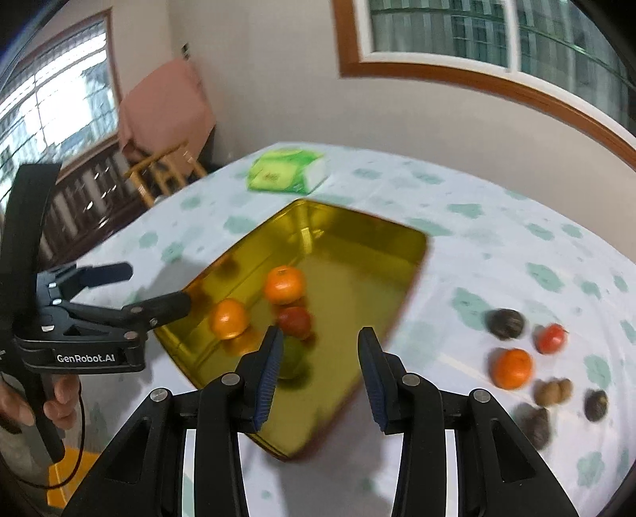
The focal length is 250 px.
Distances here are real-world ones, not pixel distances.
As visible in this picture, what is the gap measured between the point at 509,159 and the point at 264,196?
868mm

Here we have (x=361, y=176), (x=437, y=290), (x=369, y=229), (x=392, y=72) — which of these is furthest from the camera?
(x=392, y=72)

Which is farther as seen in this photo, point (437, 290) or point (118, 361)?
point (437, 290)

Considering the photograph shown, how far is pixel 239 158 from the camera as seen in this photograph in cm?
188.4

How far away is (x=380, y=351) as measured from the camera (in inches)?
3.71

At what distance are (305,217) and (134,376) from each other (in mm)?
288

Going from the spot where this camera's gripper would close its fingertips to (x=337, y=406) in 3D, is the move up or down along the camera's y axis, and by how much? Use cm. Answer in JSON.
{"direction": "down", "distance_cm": 7.0}

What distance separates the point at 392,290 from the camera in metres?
0.247

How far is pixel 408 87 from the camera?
738mm

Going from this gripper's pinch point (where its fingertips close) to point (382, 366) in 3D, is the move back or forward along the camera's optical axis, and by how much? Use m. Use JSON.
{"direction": "back", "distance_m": 0.044}

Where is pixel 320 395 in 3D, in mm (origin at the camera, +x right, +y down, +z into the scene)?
(1, 101, 178)

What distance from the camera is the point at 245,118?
152.2cm

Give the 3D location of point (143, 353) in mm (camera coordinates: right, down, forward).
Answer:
(-81, 39, 88)

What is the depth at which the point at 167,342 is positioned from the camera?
0.195 meters

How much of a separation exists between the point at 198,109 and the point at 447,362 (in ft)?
7.973

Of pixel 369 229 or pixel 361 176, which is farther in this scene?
pixel 361 176

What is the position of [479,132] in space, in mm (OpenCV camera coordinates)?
(599, -510, 658)

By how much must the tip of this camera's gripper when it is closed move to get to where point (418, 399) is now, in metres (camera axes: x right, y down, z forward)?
(0.031, 0.005, -0.064)

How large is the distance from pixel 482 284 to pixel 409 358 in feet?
0.435

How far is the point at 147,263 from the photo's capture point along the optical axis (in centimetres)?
32.9

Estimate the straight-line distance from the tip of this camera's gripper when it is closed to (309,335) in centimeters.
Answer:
8.2

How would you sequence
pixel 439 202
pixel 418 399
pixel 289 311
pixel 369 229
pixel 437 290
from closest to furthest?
1. pixel 418 399
2. pixel 289 311
3. pixel 437 290
4. pixel 369 229
5. pixel 439 202

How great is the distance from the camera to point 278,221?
0.949 feet

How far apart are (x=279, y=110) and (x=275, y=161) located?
1.195 metres

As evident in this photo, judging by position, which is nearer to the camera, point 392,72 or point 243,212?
point 243,212

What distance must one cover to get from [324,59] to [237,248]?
1185 mm

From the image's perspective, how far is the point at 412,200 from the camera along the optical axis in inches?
14.81
